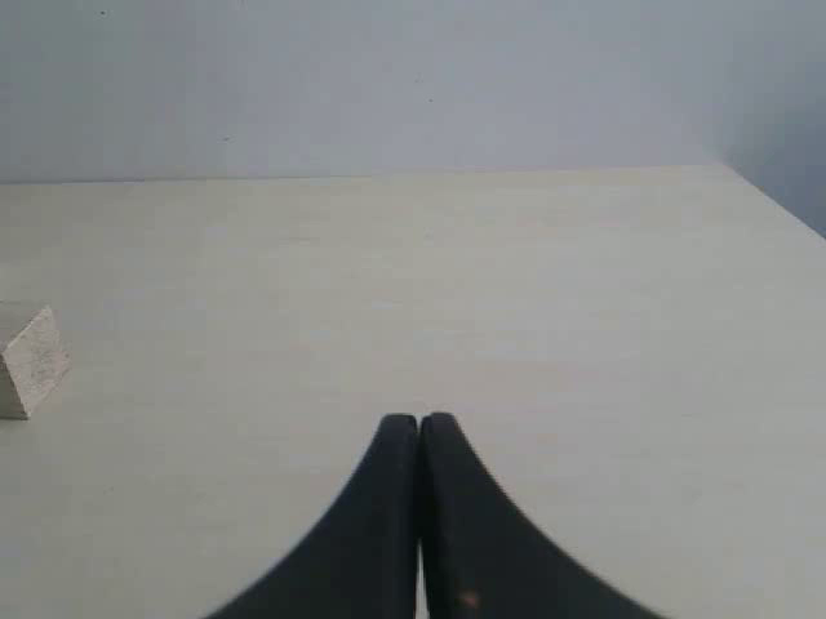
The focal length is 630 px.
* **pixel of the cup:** Not visible.
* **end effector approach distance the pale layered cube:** 0.24 meters.
